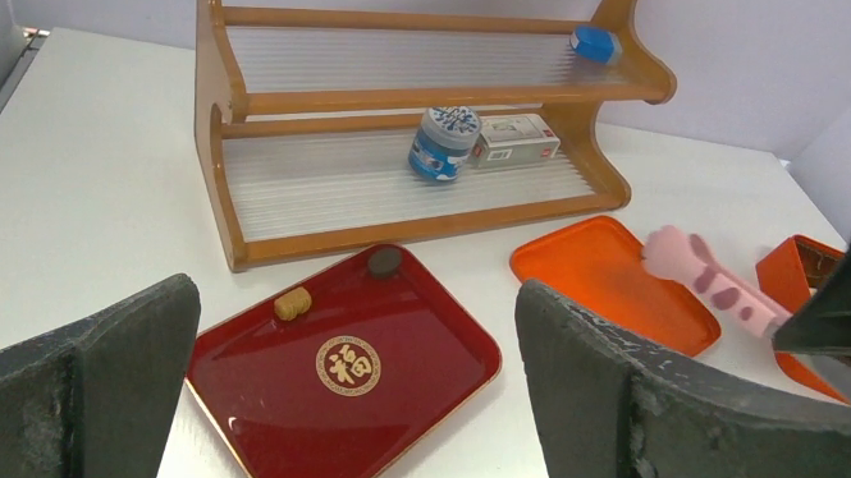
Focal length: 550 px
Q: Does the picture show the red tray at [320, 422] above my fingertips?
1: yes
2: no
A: 2
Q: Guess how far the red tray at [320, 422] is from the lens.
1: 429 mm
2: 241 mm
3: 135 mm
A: 1
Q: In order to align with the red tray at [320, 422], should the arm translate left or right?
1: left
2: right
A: 1
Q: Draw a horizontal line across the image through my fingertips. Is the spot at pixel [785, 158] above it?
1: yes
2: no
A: 1
